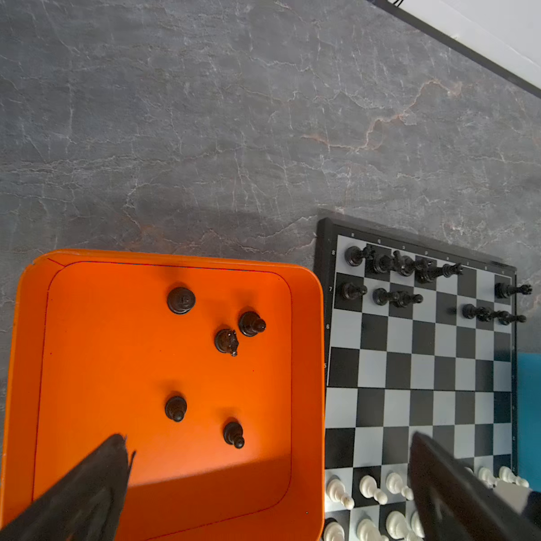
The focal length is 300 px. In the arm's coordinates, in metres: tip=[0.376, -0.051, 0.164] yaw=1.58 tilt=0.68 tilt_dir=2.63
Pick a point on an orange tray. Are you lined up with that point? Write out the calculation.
Orange tray: pixel (106, 354)
Going straight down, the gripper lands at: (192, 368)
Offset right in the picture ≈ -0.060 m
Offset up in the picture ≈ 0.013 m
Picture right, in the arm's axes = (cos(yaw), sin(yaw)) = (cos(1.58), sin(1.58)) = (-0.009, 1.000)
Picture up, in the arm's axes = (-sin(yaw), cos(yaw)) = (-1.000, -0.009)
Move = offset right × picture right + offset up × picture up = -0.060 × (-0.009, 1.000) + 0.013 × (-1.000, -0.009) = (-0.012, -0.060) m
Target = tip + move = (0.376, -0.051) + (-0.012, -0.060) = (0.364, -0.111) m
Distance to move = √((-0.012)² + (-0.060)²) = 0.061 m
Lined up (within 0.02 m)? 0.061 ≥ 0.02, so no
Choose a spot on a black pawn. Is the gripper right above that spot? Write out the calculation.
Black pawn: pixel (232, 433)
Going straight down, the gripper lands at: (192, 368)
Offset right in the picture ≈ 0.032 m
Offset up in the picture ≈ -0.046 m
Picture right, in the arm's axes = (cos(yaw), sin(yaw)) = (cos(1.58), sin(1.58)) = (-0.009, 1.000)
Picture up, in the arm's axes = (-sin(yaw), cos(yaw)) = (-1.000, -0.009)
Move = offset right × picture right + offset up × picture up = 0.032 × (-0.009, 1.000) + (-0.046) × (-1.000, -0.009) = (0.046, 0.032) m
Target = tip + move = (0.376, -0.051) + (0.046, 0.032) = (0.422, -0.019) m
Distance to move = √(0.046² + 0.032²) = 0.056 m
Lined up (within 0.02 m)? 0.056 ≥ 0.02, so no
